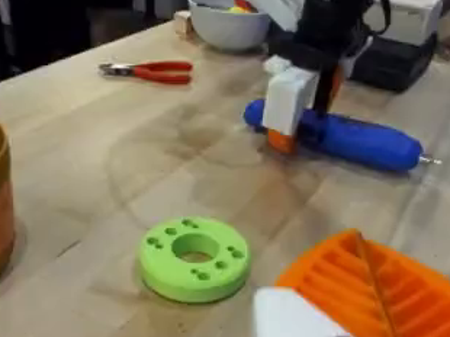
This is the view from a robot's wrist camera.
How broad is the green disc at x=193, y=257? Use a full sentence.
The real-world width of the green disc at x=193, y=257 is close to 8.4 centimetres.

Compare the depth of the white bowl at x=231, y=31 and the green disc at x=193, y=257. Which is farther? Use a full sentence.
In this photo, of the white bowl at x=231, y=31 and the green disc at x=193, y=257, the more distant one is the white bowl.

